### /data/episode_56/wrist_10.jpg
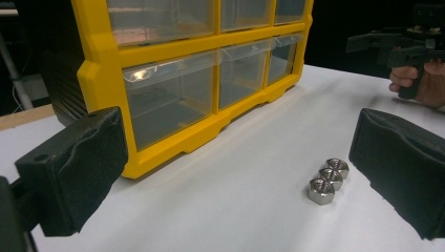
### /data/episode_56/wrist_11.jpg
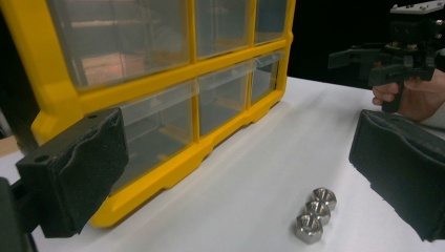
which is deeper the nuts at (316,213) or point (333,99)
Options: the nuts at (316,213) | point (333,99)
point (333,99)
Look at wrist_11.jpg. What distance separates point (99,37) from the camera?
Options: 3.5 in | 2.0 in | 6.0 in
6.0 in
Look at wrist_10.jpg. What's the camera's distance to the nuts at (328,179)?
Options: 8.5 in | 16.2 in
8.5 in
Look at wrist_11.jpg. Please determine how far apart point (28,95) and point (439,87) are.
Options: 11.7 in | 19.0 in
19.0 in
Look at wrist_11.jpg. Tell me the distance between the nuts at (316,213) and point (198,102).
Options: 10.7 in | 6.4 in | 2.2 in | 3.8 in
6.4 in
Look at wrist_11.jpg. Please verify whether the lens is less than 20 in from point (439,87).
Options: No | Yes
Yes
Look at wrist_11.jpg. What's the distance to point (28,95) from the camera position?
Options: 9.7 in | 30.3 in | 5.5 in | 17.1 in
5.5 in
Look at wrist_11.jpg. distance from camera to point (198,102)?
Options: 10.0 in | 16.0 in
10.0 in
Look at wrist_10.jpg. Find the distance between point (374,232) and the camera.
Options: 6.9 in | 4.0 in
6.9 in
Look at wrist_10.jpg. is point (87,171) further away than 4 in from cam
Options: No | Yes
No
